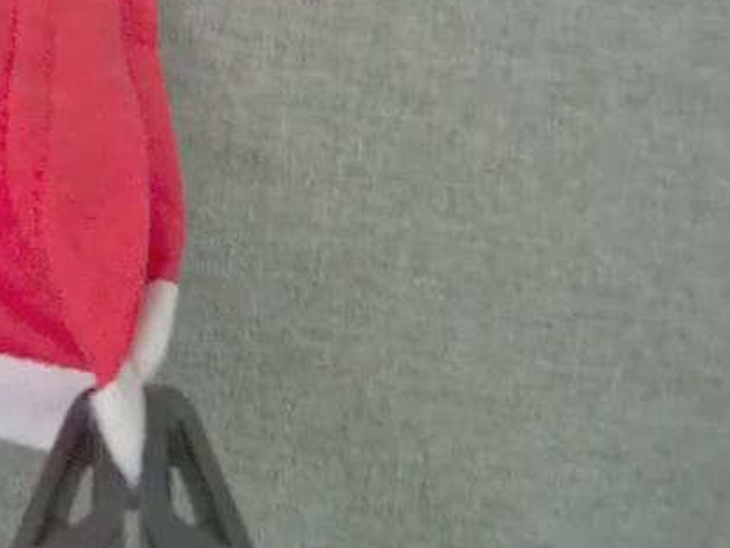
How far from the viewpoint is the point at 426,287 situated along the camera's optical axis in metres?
0.183

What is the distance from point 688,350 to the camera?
18.8 cm

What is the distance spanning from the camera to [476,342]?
0.181 m

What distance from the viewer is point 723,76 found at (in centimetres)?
21.0

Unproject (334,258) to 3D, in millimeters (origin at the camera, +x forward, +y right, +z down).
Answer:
(182, -6, -3)

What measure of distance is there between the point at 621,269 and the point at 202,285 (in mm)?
82

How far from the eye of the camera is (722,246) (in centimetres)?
19.7

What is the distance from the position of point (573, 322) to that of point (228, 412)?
0.228ft

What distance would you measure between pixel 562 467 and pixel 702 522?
27 mm

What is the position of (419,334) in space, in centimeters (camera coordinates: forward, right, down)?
(17.9, 1.0, 1.2)

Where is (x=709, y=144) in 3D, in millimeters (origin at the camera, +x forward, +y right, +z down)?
(204, 68, -26)

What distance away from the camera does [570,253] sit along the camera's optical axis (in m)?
0.190

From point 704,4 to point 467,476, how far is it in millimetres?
116

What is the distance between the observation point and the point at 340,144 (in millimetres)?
190

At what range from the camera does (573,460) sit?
17.7cm

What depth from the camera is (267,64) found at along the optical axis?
19.3cm
